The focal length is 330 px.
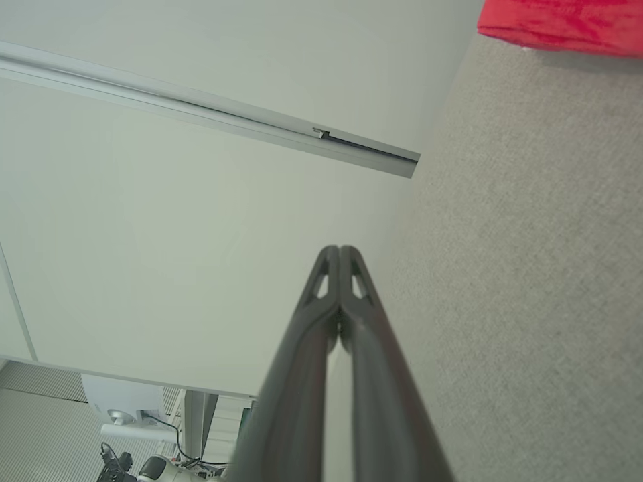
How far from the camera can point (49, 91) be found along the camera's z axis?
2.260ft

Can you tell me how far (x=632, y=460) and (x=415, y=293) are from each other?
0.22 m

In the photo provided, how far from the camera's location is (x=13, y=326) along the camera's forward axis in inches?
43.52

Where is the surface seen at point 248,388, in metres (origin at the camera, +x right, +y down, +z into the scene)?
(-0.276, 0.557, 1.258)

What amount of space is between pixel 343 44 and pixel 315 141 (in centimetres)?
19.9

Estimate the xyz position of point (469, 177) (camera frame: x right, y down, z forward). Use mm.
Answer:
(127, -55, 274)

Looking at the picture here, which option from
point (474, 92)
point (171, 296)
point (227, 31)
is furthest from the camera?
point (171, 296)

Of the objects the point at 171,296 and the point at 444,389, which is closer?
the point at 444,389

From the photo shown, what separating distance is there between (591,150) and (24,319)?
144.8 centimetres

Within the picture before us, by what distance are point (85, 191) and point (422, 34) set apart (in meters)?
0.84

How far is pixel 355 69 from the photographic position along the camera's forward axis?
0.64m

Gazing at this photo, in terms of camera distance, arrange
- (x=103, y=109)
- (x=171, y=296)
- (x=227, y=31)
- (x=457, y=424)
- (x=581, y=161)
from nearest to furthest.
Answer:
(x=581, y=161) < (x=457, y=424) < (x=227, y=31) < (x=103, y=109) < (x=171, y=296)

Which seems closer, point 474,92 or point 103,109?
point 474,92

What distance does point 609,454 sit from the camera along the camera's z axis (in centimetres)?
13.1

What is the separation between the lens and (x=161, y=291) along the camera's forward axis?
0.99m

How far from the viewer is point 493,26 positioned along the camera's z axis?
0.18 metres

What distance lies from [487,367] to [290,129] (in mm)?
627

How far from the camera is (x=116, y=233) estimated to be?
0.89 metres

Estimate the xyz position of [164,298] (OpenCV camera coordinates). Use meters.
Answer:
(-0.469, 0.173, 1.010)

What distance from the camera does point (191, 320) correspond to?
106.1 centimetres

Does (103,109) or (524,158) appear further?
(103,109)

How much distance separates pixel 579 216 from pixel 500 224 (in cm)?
6.0

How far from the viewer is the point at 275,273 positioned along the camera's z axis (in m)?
0.94
